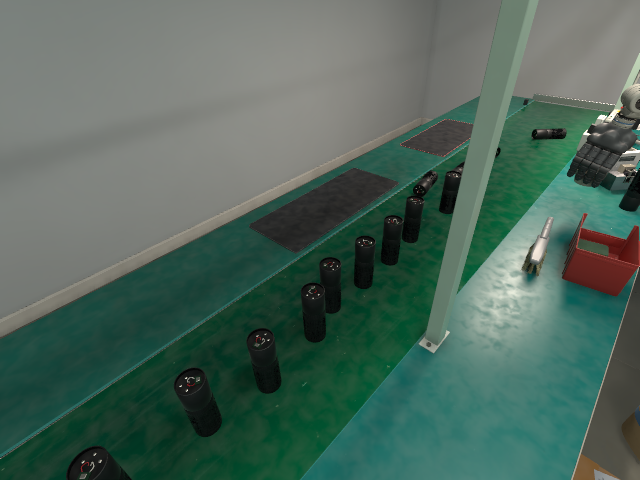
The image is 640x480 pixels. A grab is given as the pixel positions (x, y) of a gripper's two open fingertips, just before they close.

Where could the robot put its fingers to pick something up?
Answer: [[243, 353], [280, 343]]

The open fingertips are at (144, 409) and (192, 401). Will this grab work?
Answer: No

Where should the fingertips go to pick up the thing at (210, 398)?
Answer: [[173, 401], [213, 379]]

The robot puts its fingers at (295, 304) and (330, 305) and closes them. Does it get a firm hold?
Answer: Yes

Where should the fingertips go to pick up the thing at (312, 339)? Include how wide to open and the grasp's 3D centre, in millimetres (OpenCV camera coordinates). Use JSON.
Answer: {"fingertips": [[297, 301], [328, 298]], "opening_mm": 79, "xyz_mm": [-17, 152, 886]}

